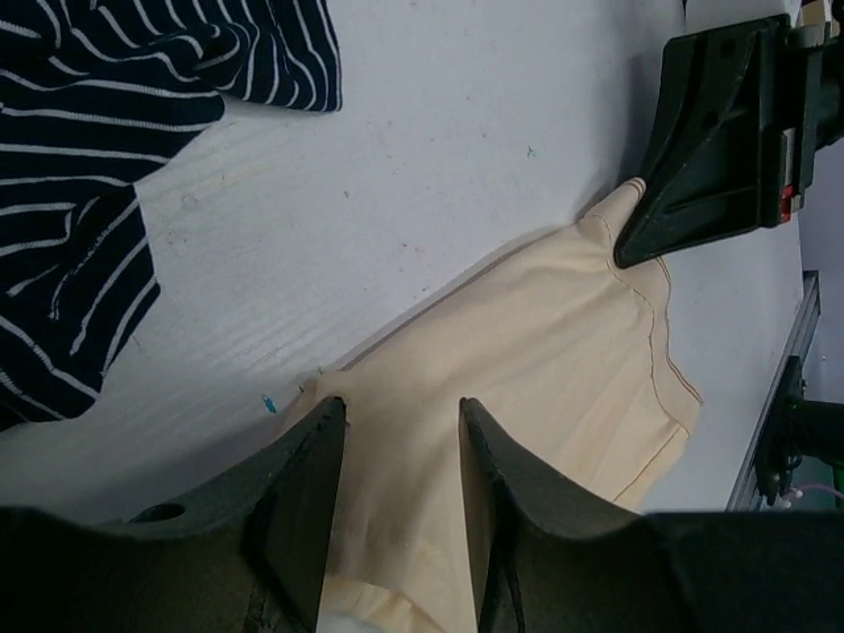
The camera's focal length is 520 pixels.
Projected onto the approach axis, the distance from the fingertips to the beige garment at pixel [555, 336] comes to 3in.
